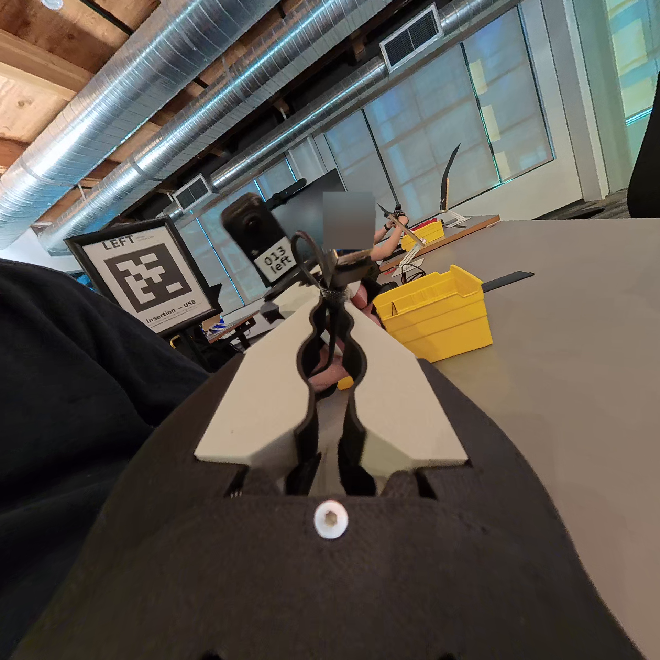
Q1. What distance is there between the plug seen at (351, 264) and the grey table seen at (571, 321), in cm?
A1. 43.3 cm

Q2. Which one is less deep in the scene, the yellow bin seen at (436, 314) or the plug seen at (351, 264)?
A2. the plug

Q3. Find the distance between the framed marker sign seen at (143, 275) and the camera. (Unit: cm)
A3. 74.8 cm

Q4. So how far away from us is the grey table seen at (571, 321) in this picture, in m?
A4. 0.396 m

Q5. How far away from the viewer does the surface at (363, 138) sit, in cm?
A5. 454.3 cm

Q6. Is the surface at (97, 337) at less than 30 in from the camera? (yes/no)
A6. yes

